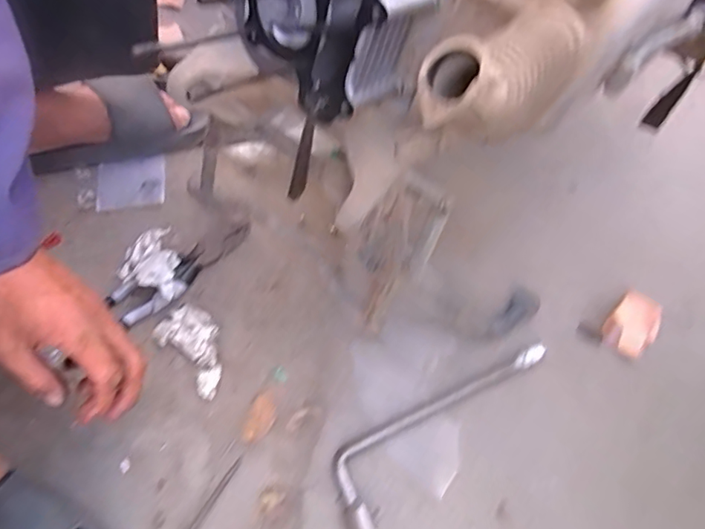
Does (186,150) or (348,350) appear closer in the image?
(348,350)

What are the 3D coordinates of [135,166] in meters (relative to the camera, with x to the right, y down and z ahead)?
(-0.265, -0.120, 0.624)

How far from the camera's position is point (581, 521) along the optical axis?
19.13 inches

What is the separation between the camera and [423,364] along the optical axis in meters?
0.530

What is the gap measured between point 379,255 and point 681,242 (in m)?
0.407

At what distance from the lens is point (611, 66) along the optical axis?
1.312 feet

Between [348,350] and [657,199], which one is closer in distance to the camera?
[348,350]

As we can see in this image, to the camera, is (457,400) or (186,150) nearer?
(457,400)

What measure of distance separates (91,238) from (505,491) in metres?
0.522

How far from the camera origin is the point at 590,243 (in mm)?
635

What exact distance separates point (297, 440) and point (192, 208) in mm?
296

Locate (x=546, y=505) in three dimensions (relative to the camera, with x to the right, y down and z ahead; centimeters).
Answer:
(17.9, 22.4, 49.0)

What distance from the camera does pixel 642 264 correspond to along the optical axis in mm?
629

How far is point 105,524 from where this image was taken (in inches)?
17.64

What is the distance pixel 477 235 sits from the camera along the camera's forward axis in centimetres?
64.7

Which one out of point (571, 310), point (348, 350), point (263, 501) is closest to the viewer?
point (263, 501)

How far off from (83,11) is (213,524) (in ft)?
1.584

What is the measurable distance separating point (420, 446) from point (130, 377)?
27.0 cm

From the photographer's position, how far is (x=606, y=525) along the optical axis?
486 millimetres

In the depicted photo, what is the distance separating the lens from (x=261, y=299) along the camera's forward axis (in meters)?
0.576

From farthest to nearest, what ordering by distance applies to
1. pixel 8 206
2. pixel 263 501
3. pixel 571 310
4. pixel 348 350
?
1. pixel 571 310
2. pixel 348 350
3. pixel 263 501
4. pixel 8 206

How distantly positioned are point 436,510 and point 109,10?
1.818 ft

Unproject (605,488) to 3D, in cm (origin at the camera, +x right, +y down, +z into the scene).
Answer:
(23.9, 21.2, 50.2)
